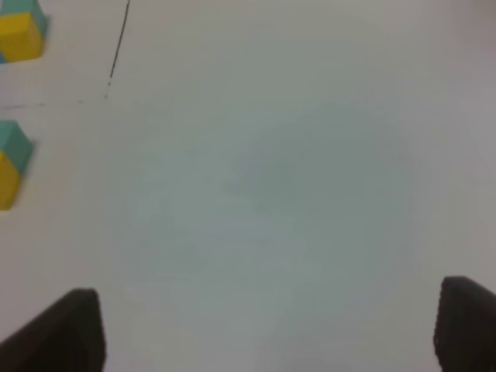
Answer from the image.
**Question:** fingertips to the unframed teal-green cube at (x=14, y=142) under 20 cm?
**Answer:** No

